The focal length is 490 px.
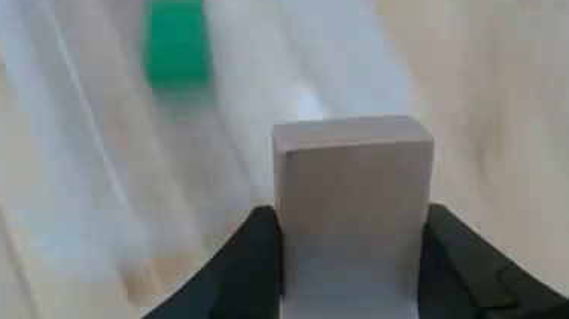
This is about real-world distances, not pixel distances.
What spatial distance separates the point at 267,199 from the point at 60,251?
10.5 cm

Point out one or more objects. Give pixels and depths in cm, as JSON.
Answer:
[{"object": "pale natural-wood block", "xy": [353, 211], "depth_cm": 9.2}]

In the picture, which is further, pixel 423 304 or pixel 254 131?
pixel 254 131

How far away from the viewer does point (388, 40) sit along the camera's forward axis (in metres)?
0.259

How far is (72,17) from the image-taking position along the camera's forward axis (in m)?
0.266

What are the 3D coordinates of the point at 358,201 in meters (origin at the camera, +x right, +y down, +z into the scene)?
(0.014, 0.008, 0.091)

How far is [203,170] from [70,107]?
0.261ft

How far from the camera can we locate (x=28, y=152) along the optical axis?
0.252 metres

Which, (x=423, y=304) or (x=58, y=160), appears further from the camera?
(x=58, y=160)

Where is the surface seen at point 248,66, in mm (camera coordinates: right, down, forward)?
(-19, -49, 258)

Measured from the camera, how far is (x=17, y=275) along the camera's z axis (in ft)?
0.790

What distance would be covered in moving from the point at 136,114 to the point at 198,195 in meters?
0.054

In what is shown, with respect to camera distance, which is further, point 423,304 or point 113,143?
point 113,143

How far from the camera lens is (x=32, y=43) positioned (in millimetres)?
264

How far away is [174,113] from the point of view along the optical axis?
0.254 m

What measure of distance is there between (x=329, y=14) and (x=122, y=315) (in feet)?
0.608

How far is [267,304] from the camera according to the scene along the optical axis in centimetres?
7.4

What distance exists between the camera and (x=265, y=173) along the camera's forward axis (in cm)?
24.7
